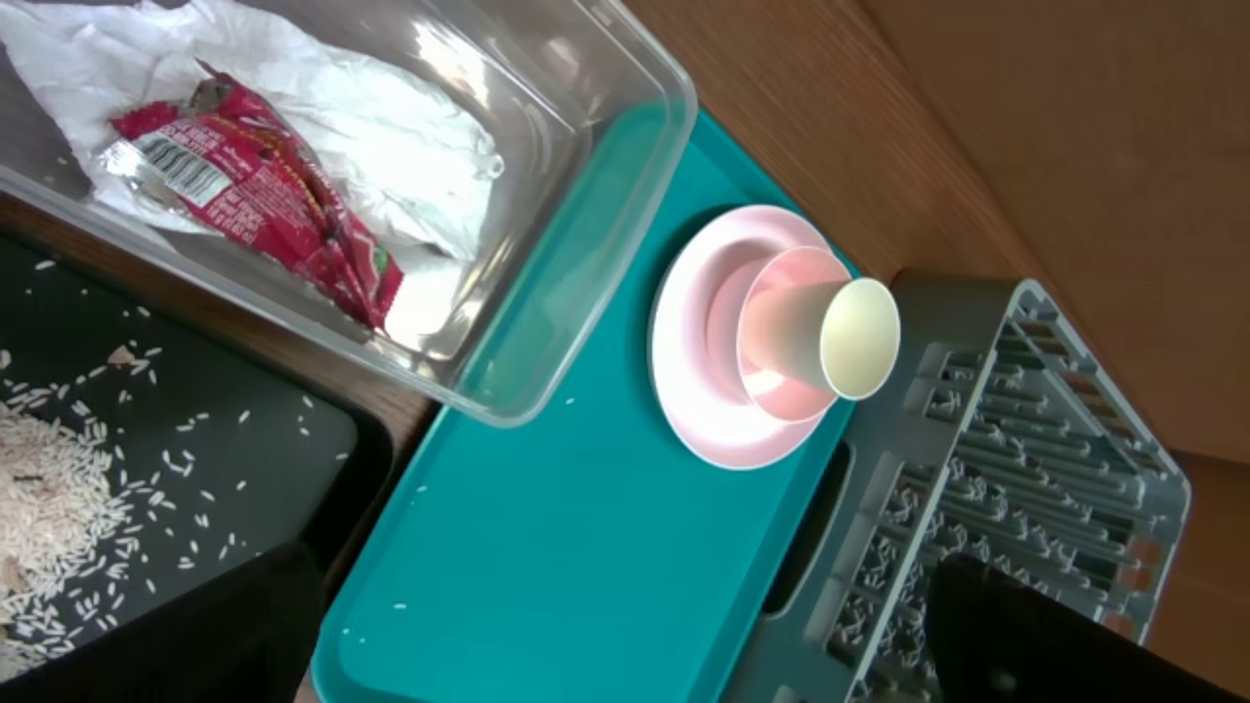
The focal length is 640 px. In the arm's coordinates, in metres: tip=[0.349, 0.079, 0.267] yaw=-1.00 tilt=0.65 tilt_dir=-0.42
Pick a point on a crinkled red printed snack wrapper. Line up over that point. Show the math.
Crinkled red printed snack wrapper: at (209, 153)
Going straight down, the gripper lands at: (340, 361)
Error right in the image ≈ -0.051 m
Error up in the image ≈ 0.090 m
Image right, in the arm's axes = (cos(yaw), sin(yaw)) = (cos(-1.00), sin(-1.00)) = (0.540, -0.841)
Image up, in the arm's axes = (-sin(yaw), cos(yaw)) = (0.841, 0.540)
Move = error right × image right + error up × image up = -0.051 × (0.540, -0.841) + 0.090 × (0.841, 0.540) = (0.048, 0.091) m
Target = tip + move = (0.349, 0.079) + (0.048, 0.091) = (0.397, 0.170) m
Length of the move = √(0.048² + 0.091²) = 0.103 m
Lined up before the move (within 0.02 m)? 0.103 ≥ 0.02, so no
